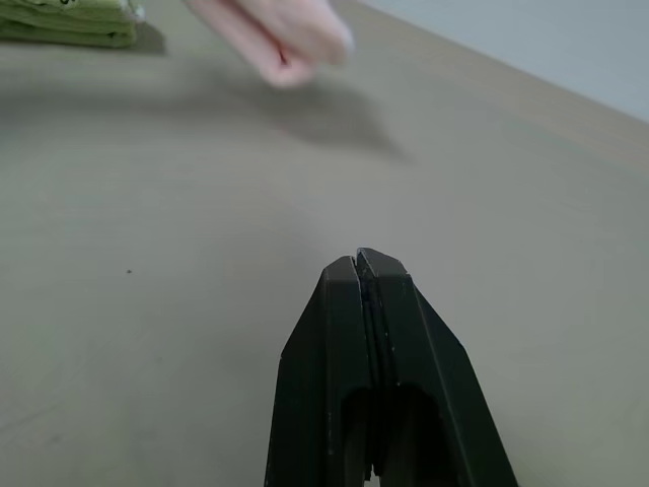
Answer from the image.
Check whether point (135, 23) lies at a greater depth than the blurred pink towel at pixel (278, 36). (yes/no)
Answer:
Yes.
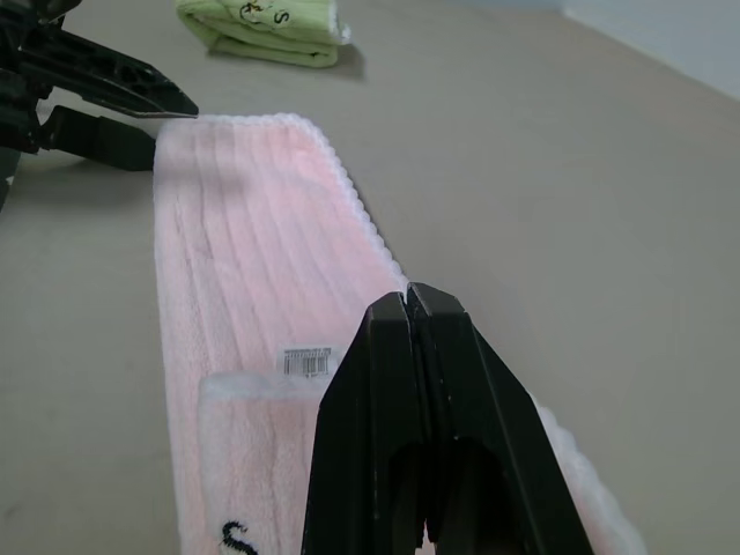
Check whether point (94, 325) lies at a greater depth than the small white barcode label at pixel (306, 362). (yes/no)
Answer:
Yes.
